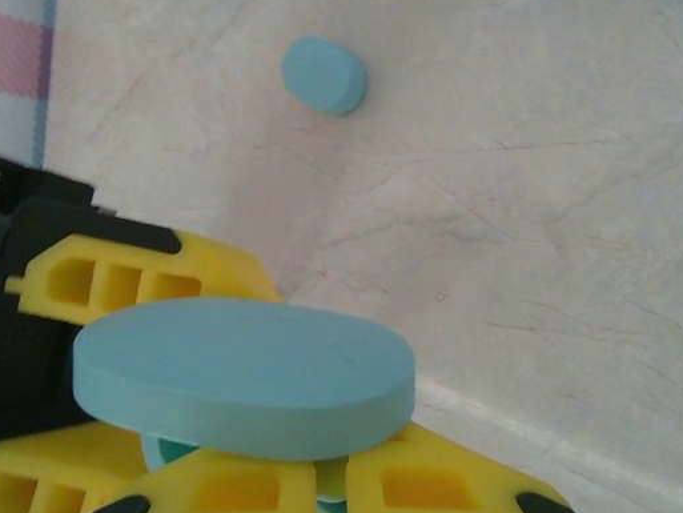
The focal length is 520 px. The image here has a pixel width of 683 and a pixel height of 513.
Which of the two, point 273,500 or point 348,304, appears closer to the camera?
point 273,500

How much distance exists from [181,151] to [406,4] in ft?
0.759

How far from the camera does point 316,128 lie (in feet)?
1.199

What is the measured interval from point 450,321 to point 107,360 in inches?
10.21

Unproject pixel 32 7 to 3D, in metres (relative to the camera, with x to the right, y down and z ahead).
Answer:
(-0.368, -0.297, 0.595)

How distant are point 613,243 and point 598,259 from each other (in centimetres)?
1.0

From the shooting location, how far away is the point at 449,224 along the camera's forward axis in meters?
0.313

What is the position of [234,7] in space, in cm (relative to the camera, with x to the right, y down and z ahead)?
(-8.5, -19.8, 40.4)

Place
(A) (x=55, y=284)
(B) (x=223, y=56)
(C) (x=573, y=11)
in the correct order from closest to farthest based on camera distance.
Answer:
1. (A) (x=55, y=284)
2. (C) (x=573, y=11)
3. (B) (x=223, y=56)

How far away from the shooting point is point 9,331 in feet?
0.443

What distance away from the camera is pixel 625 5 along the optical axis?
254 millimetres

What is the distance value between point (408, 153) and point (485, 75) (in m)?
0.063

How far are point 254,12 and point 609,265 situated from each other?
1.000 feet

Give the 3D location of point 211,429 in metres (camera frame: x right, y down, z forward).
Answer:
(-0.018, 0.023, 0.071)

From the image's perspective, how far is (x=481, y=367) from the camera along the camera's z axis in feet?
1.007

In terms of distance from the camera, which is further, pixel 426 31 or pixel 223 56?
pixel 223 56

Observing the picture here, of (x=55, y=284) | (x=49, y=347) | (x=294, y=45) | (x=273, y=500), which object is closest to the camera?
(x=273, y=500)

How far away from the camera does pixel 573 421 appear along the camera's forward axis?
0.920 ft

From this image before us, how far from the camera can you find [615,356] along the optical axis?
10.51 inches

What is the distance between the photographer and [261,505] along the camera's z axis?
7.2 cm

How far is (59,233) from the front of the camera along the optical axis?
0.376 feet

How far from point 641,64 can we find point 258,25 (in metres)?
0.263

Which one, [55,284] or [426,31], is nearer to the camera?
[55,284]
